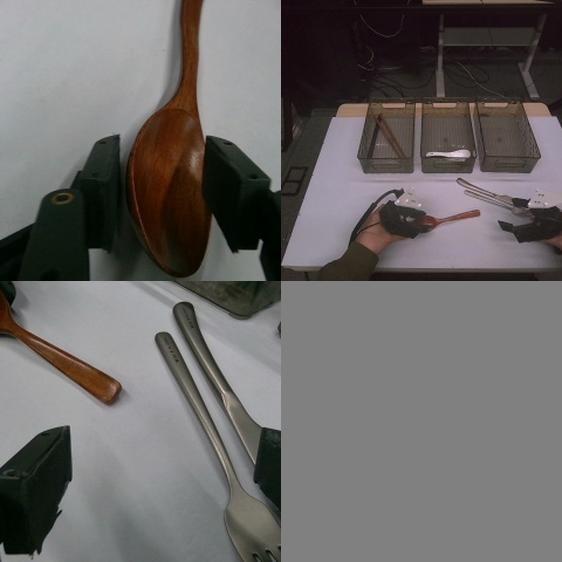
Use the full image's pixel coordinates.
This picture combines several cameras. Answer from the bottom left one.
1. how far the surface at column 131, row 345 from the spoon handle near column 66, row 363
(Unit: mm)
About 50 millimeters.
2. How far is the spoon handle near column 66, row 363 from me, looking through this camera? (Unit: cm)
The depth is 17.5 centimeters.
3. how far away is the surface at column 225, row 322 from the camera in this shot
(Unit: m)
0.203 meters from the camera.
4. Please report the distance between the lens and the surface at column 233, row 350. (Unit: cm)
Maybe 18.3 centimeters.
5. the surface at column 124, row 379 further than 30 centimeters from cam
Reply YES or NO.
NO.
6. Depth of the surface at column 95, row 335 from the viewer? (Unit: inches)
The surface at column 95, row 335 sits about 7.9 inches away.
